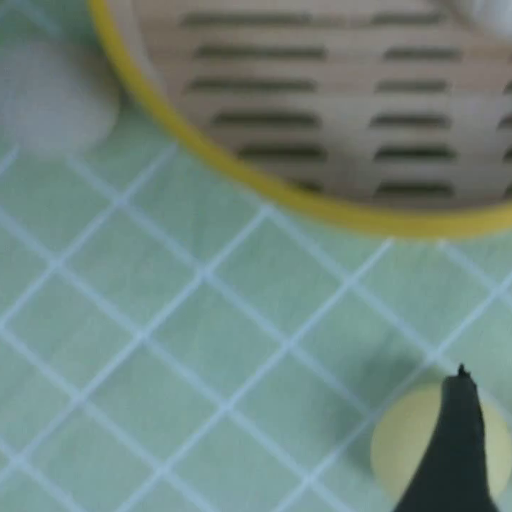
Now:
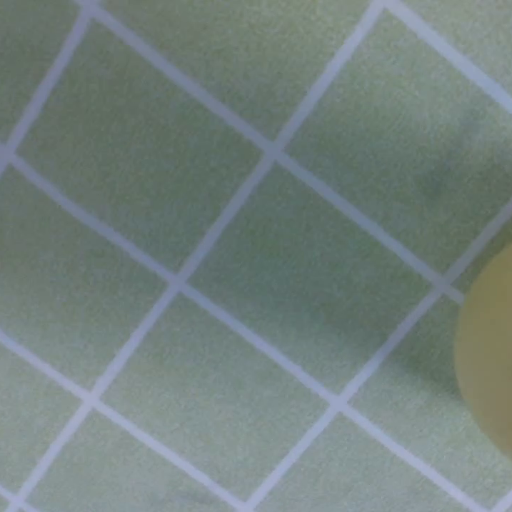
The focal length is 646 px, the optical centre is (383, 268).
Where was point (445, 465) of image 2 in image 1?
out of view
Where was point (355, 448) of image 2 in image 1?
[317, 510]
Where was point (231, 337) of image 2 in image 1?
[252, 436]
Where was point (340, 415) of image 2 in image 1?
[310, 488]
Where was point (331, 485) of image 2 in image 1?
out of view
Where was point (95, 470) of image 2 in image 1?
out of view
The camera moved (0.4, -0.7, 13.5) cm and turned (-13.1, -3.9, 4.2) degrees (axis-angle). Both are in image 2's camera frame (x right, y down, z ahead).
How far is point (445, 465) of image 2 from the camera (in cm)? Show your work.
Match in image 1: out of view, so can't triangulate
Depth by eye ~ 16.5 cm
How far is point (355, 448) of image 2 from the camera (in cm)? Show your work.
Match in image 1: (317, 510)
Lens distortion: small
With the camera's turn undone = (317, 510) rotated by (13.1, 3.9, -4.2) degrees = (375, 354)
Parallax in y = 354 - 448 = -94 px
Pixels from centre = 354 - 268 = 86 px
Depth = (focal length * move down - pixels from centre * move ahead) / parallax = (646 * (-0.7) - 86 * 13.5) / (-94) = (-452.2 - 1161) / (-94) = -1613.2 / (-94) = 17.2 cm
